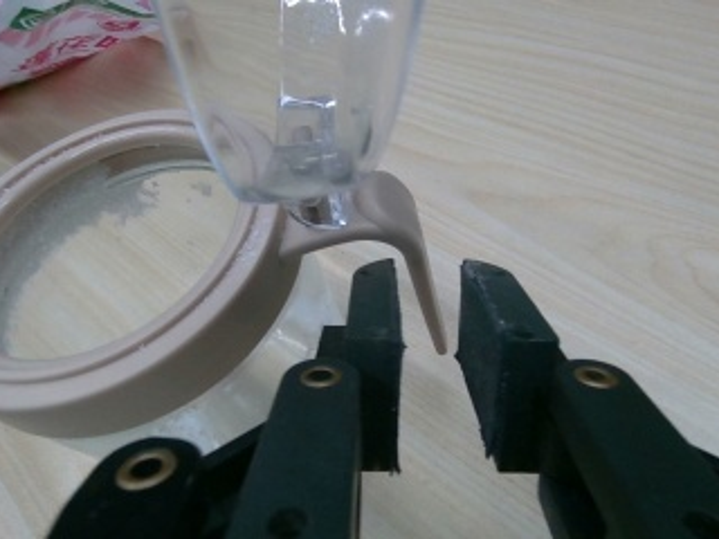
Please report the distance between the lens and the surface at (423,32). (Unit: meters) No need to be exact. 0.30
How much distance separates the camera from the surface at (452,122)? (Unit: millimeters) 246
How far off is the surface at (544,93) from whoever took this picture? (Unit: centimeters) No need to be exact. 25
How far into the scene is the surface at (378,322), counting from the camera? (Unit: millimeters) 79
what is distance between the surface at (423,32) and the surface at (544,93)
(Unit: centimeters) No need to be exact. 10
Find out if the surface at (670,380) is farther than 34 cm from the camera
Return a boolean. False
